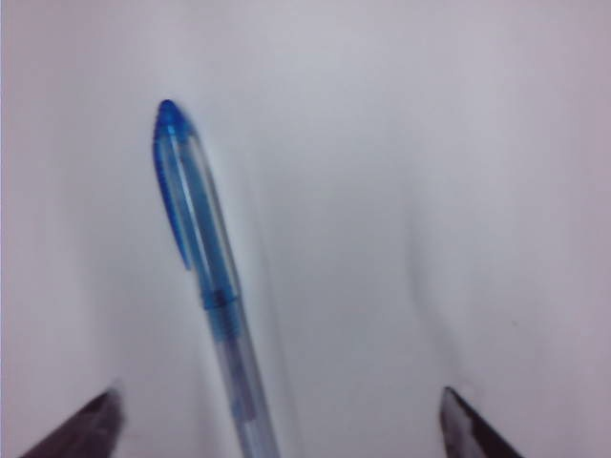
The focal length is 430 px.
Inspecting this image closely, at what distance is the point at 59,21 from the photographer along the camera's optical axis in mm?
146

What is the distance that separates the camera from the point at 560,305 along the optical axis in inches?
5.83

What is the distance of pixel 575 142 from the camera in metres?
0.142

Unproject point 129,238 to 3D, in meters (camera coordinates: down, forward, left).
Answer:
(0.004, 0.153, 0.064)

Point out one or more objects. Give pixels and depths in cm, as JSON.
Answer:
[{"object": "pen", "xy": [196, 219], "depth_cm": 14.7}]

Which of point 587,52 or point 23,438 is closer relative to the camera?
point 587,52

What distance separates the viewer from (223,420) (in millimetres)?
159

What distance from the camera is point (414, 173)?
14.6 cm

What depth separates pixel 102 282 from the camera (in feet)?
0.511

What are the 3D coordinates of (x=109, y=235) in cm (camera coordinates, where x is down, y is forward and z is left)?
(0.3, 15.4, 7.1)

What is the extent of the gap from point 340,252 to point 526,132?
0.238ft

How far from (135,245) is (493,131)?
5.04 inches

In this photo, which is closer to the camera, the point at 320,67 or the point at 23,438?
the point at 320,67

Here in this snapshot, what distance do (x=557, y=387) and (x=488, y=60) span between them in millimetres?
114

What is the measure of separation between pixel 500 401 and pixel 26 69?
200 mm

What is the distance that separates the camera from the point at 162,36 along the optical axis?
0.475 feet

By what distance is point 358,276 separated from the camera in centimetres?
15.1
